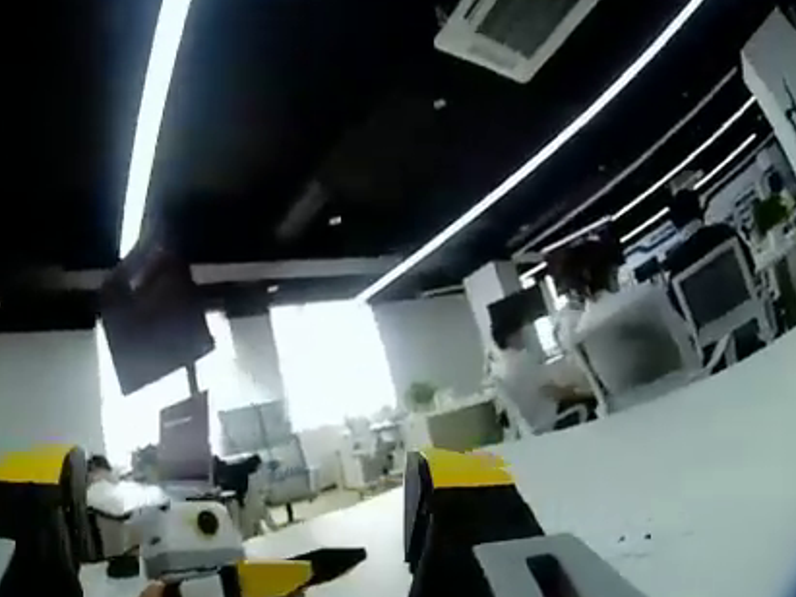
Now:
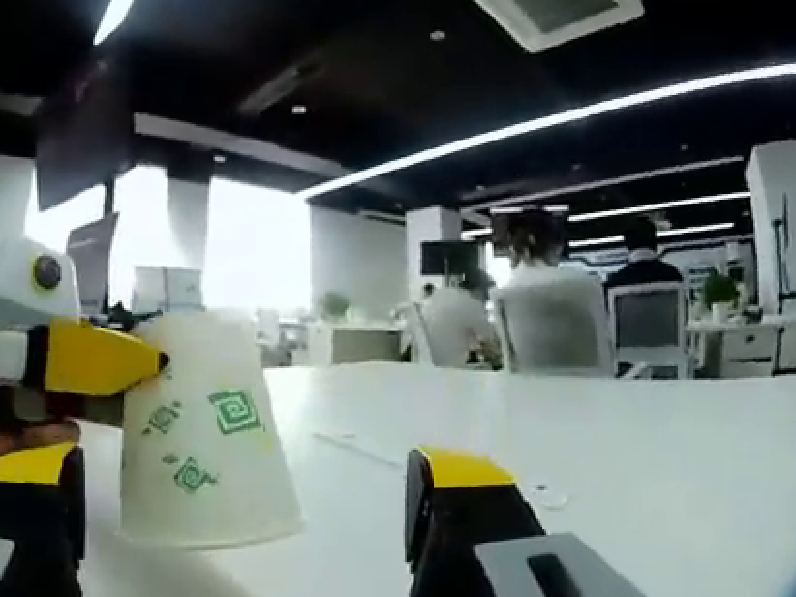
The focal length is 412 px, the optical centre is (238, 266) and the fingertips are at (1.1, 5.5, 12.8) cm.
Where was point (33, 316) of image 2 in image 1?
[217, 559]
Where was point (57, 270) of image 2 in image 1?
[214, 519]
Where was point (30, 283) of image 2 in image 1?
[197, 534]
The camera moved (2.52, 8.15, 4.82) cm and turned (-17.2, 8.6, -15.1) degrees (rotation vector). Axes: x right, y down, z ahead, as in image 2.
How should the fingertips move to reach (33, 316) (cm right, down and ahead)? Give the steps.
In image 1: (217, 559)
Lens distortion: significant, but it mostly cancels in the depth
Without the rotation = (217, 559) rotated by (17.2, -8.6, 15.1) degrees = (109, 387)
Shift in x = 109 - 33 = 76 px
Pixels from centre = 109 - 238 = -129 px
Depth = (focal length · move right - pixels from centre · move ahead) / shift = (412 · 2.52 - (-129) · 4.82) / 76 = (1038.24 - (-621.78)) / 76 = 1660.02 / 76 = 21.8 cm
Right of the camera ≈ -12.0 cm
Down from the camera ≈ 3.0 cm
Offset = (right, down, depth) - fingertips = (-12.0, 3.0, 21.8) - (1.1, 5.5, 12.8) = (-13.1, -2.5, 9.0) cm
Is that point where the fingertips would close? no
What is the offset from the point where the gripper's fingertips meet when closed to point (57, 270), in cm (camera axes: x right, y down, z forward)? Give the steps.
In image 1: (214, 519)
Lens distortion: too large to triangulate
Depth by eye ≈ 23.8 cm
Right of the camera ≈ -11.3 cm
Down from the camera ≈ 0.3 cm
Offset = (right, down, depth) - fingertips = (-11.3, 0.3, 23.8) - (1.1, 5.5, 12.8) = (-12.4, -5.2, 11.0) cm
Is that point where the fingertips would close? no
